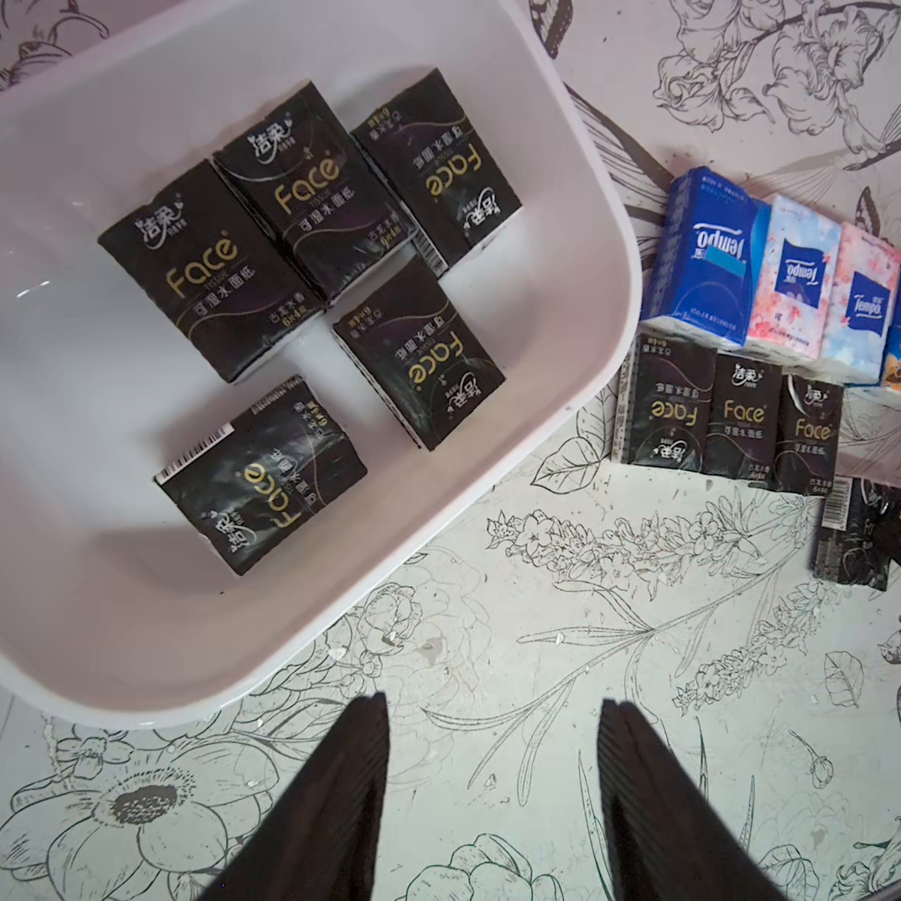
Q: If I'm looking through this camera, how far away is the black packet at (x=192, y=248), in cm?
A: 18 cm
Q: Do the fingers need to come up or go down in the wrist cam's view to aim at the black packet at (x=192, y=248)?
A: up
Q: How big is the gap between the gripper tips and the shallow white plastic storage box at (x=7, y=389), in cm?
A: 21 cm
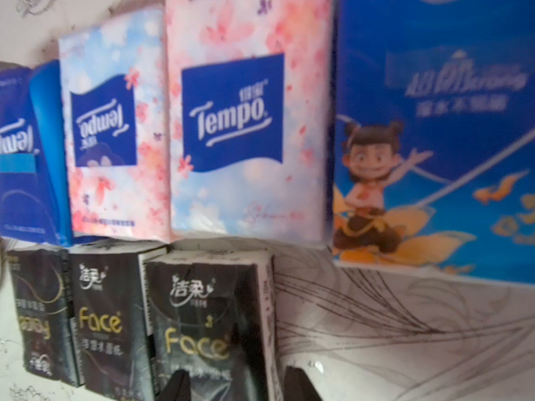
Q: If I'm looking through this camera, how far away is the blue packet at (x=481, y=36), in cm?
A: 6 cm
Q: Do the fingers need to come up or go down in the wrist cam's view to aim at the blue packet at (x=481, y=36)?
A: up
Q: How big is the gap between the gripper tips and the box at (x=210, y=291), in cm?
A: 3 cm
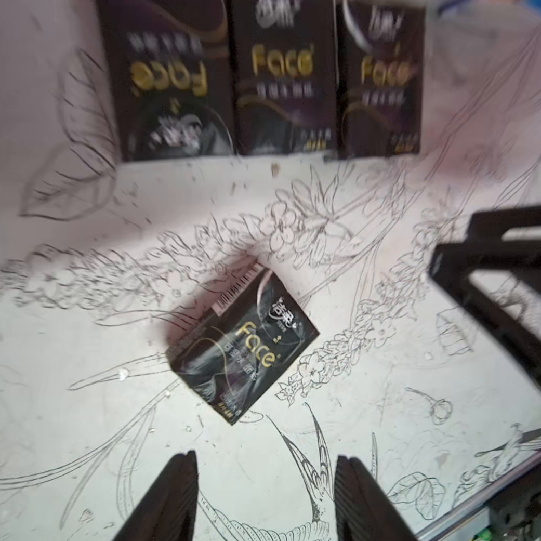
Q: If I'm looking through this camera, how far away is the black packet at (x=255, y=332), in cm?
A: 16 cm
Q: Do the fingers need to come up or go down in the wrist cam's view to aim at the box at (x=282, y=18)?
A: up
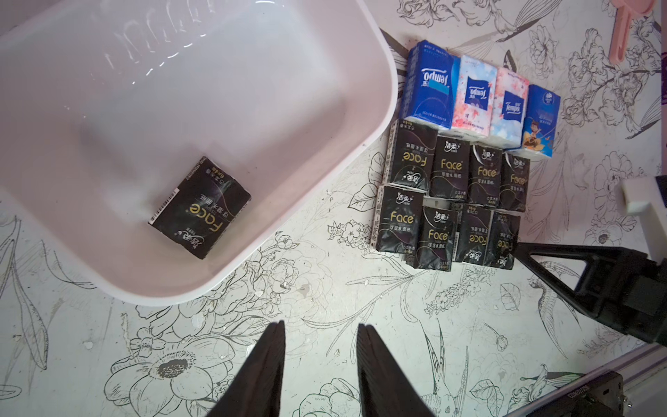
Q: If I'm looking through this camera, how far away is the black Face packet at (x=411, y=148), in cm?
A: 24 cm
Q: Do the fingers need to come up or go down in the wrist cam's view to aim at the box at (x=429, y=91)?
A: up
